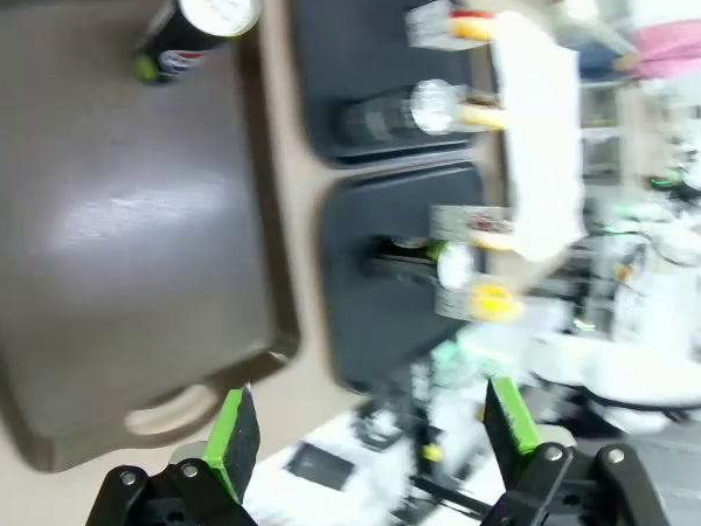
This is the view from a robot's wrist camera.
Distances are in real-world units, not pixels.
distance from pixel (224, 281) to pixel (199, 171):
100 millimeters
pixel (169, 435) range from camera:
322 millimeters
camera depth of pixel (340, 369):
476 millimeters
more distant: pixel (613, 299) or pixel (167, 388):
pixel (613, 299)
